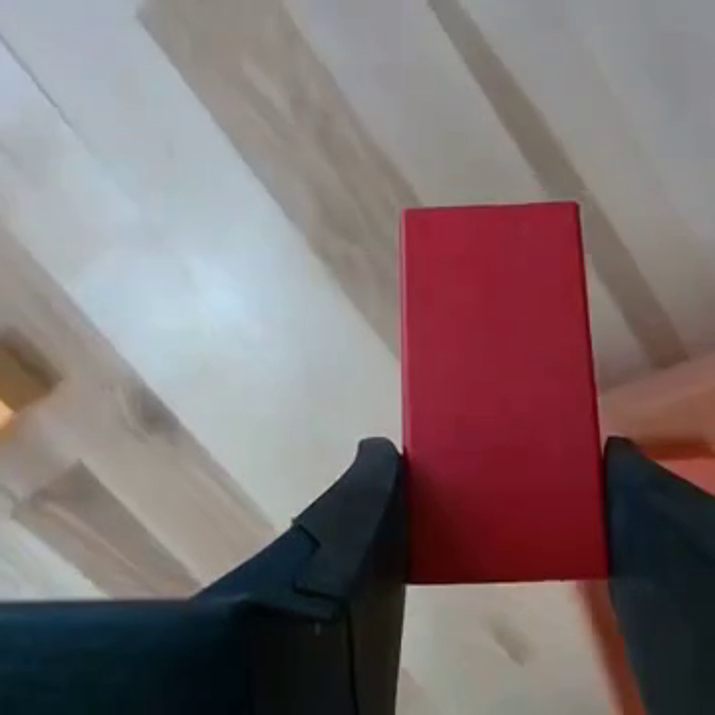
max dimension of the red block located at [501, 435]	5.9 cm
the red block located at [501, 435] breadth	3.0 cm
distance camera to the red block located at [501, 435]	9.8 cm
